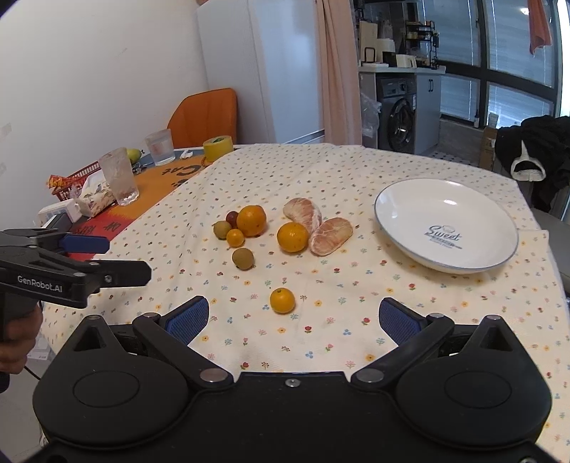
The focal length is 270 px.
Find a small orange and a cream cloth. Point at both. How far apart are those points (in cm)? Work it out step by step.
Small orange: pixel (281, 299), depth ≈ 25.6 cm
Cream cloth: pixel (333, 330), depth ≈ 24.0 cm
Offset in the image plane ≈ 5.7 cm
Depth offset = 25.6 - 24.0 = 1.6 cm
Total distance = sqrt(offset in the image plane^2 + depth offset^2) = sqrt(5.7^2 + 1.6^2) = 5.9 cm
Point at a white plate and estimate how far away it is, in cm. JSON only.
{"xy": [444, 224], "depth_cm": 34.0}
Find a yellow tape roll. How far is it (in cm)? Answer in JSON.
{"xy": [216, 147], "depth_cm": 64.7}
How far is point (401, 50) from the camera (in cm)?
210.7
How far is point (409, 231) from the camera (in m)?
0.34
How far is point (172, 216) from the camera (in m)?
0.45
